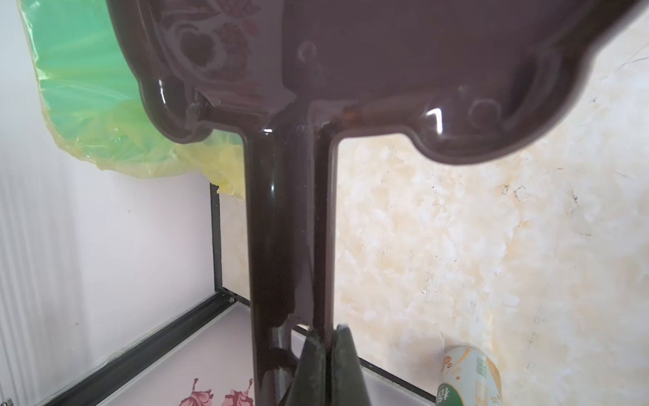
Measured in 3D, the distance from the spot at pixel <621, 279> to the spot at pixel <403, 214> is 21.5 centimeters.
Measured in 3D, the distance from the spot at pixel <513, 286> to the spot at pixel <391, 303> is 15.3 centimeters.
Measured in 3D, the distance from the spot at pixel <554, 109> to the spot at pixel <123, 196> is 52.9 centimeters.
